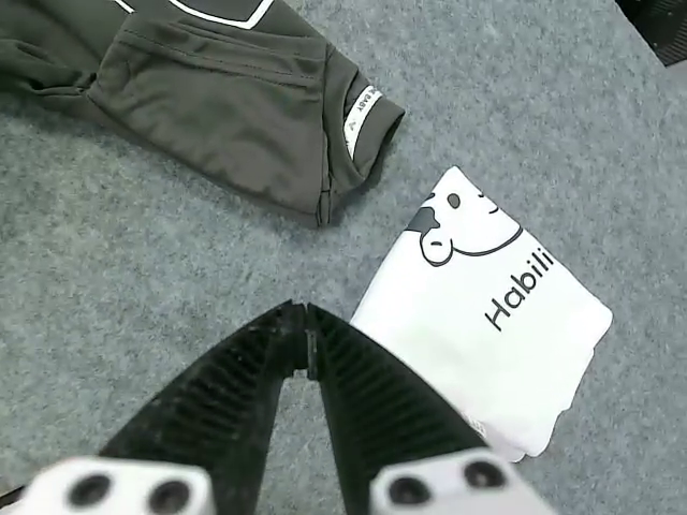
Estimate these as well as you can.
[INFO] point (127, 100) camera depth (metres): 0.265
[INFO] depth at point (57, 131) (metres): 0.265
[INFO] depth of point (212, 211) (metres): 0.285
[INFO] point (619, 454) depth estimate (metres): 0.382
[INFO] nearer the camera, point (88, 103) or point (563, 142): point (88, 103)
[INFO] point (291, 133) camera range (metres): 0.279
